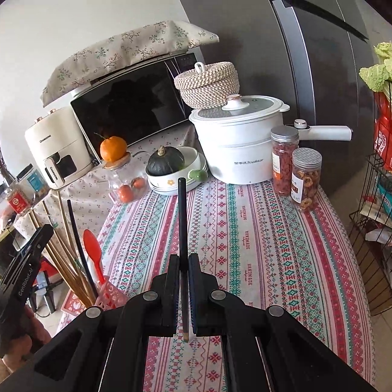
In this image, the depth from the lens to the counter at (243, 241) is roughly 0.330 m.
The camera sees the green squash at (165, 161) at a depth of 0.457 m.
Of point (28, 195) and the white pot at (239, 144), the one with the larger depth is point (28, 195).
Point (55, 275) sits 0.767 m from the camera.
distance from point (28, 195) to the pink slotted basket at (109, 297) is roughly 0.685 m
